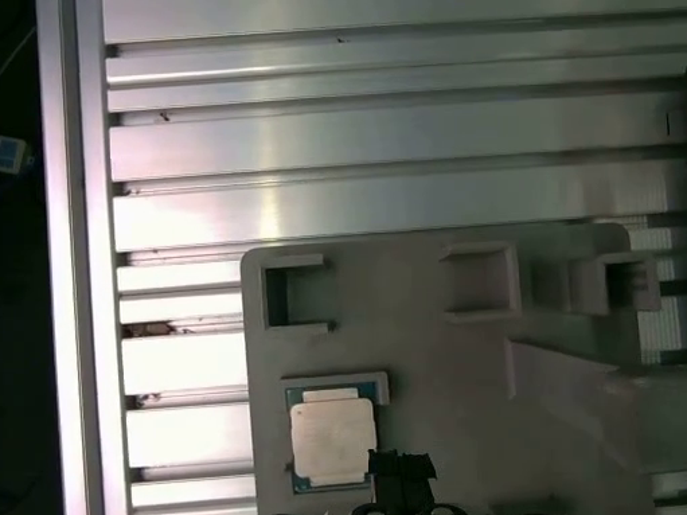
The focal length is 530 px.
Measured from the camera, the farther of pixel (422,478) and the cpu seen at (334,439) is the cpu seen at (334,439).
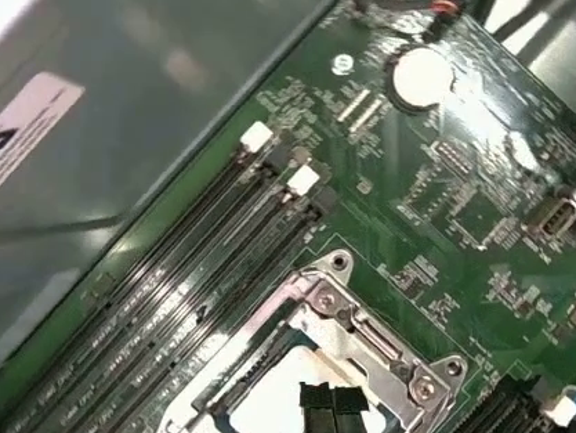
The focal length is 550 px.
Measured from the camera, the farther of the metal wall seen at (137,42) and pixel (15,363) is pixel (15,363).
